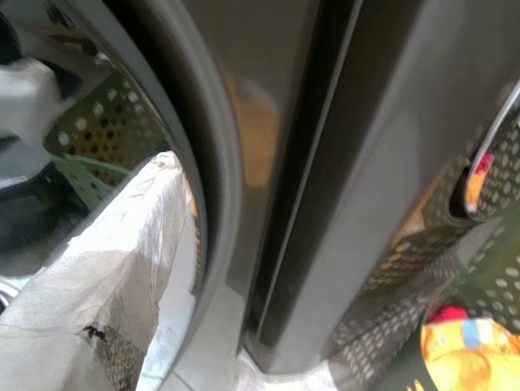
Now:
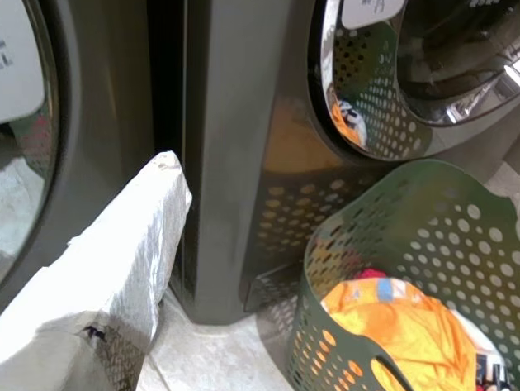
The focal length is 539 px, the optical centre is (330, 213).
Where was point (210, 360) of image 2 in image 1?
out of view
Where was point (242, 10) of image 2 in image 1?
[415, 131]
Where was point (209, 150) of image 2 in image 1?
[330, 254]
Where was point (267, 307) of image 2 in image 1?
[339, 349]
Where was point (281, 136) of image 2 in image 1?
[410, 229]
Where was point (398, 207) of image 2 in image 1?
[489, 250]
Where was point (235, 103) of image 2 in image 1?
[374, 212]
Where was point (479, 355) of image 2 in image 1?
out of view
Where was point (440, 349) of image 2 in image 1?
out of view
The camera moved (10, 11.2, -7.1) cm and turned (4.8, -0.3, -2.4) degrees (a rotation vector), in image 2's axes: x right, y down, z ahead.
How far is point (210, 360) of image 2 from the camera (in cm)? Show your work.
Match in image 1: out of view, so can't triangulate
Depth ~ 74.8 cm
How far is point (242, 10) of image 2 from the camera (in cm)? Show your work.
Match in image 1: (415, 131)
Lens distortion: small
Without the rotation = (415, 131) rotated by (-4.8, 0.3, 2.4) degrees = (420, 180)
Parallax in x = 420 - 242 = 178 px
Pixels from centre = 420 - 330 = 90 px
Depth = (focal length * move right - pixels from centre * move ahead) / parallax = (539 * 10 - 90 * (-7.1)) / 178 = (5390 - (-639)) / 178 = 6029 / 178 = 33.9 cm
